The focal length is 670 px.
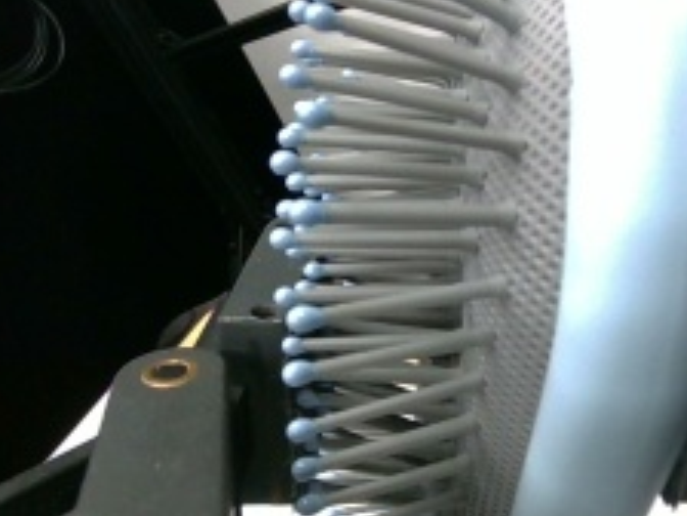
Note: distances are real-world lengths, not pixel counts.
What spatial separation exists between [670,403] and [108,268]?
4.812 feet

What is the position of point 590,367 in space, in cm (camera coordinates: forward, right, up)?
(5.9, 2.2, -1.0)

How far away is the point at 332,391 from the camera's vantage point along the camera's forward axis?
8.5 centimetres

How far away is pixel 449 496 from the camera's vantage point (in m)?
0.08

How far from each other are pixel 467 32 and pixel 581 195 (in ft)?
0.11

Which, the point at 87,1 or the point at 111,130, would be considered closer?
the point at 87,1

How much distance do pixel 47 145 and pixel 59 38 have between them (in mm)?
215

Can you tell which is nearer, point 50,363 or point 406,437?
point 406,437

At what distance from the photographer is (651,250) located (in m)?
0.06

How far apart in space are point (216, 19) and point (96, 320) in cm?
68.0

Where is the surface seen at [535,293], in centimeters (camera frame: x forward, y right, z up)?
(6.7, 2.0, -0.4)

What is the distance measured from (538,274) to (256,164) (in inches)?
60.10

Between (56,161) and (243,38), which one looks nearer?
(243,38)

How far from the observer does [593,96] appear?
0.191ft

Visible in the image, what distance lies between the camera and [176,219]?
1.53m

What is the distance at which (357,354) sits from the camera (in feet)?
0.27

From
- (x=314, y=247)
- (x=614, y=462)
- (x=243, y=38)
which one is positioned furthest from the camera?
(x=243, y=38)

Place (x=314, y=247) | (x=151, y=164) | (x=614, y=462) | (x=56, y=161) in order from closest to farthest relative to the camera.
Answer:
(x=614, y=462), (x=314, y=247), (x=56, y=161), (x=151, y=164)

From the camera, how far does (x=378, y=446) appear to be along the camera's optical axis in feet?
0.27

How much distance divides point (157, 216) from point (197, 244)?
0.391ft

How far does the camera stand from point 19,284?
4.302ft

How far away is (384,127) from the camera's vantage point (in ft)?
0.26

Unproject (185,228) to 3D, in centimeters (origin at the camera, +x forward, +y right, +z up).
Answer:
(154.8, -35.2, 6.8)
